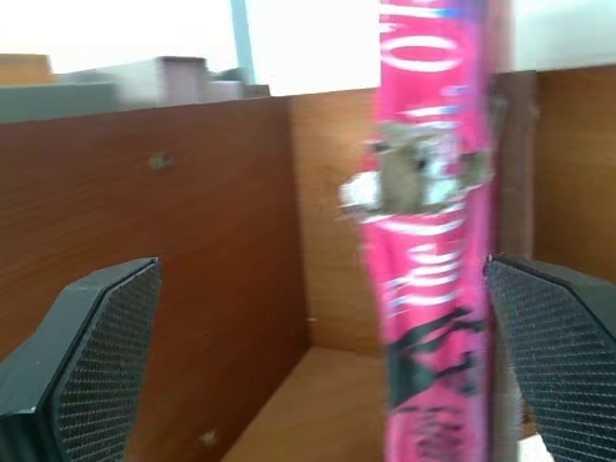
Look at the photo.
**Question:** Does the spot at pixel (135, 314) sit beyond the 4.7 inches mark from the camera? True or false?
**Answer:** False

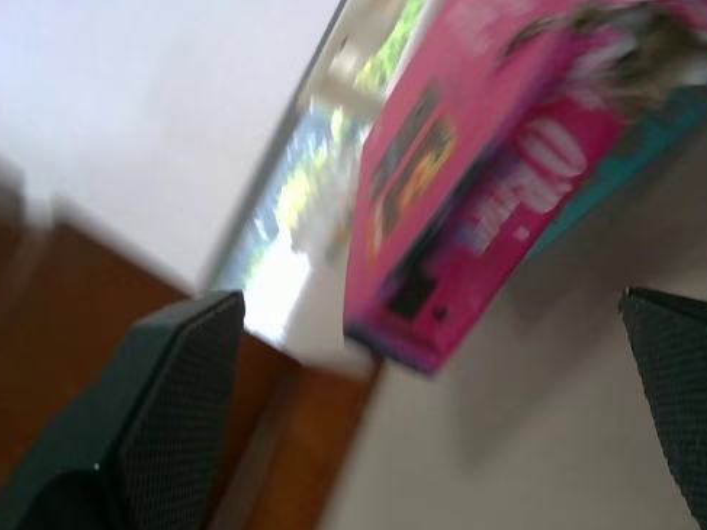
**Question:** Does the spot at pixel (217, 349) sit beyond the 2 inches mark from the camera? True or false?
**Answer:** True

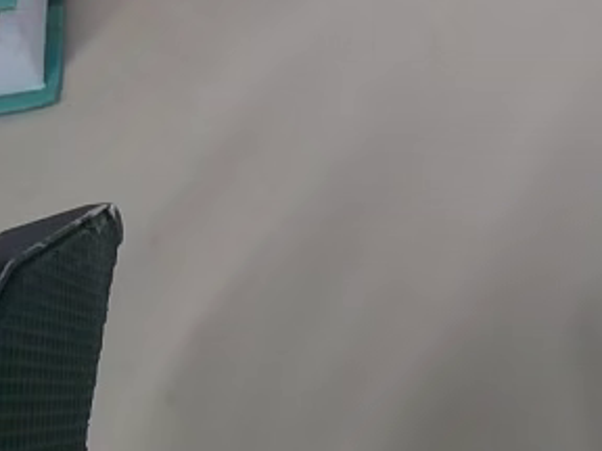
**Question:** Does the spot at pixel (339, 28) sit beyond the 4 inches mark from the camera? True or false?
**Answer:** True

